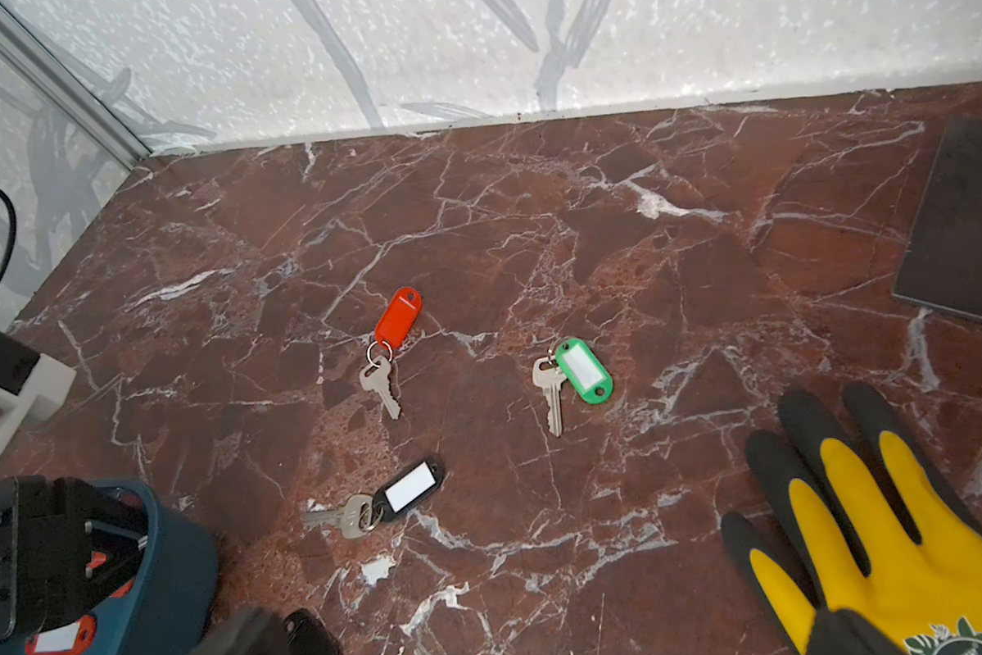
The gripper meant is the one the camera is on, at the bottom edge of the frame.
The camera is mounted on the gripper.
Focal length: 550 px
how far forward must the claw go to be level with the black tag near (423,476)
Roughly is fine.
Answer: 20 cm
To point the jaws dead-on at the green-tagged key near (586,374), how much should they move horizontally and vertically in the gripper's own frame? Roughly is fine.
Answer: Right 3 cm, down 10 cm
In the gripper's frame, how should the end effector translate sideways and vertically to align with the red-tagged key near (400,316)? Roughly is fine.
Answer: Left 11 cm, down 10 cm
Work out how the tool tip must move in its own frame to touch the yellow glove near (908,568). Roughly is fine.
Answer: Right 15 cm, down 10 cm, forward 10 cm
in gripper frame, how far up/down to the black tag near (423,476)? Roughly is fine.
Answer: Down 15 cm
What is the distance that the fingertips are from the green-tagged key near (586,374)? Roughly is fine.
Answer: 26 cm
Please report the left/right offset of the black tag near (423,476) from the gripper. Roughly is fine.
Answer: Left 8 cm
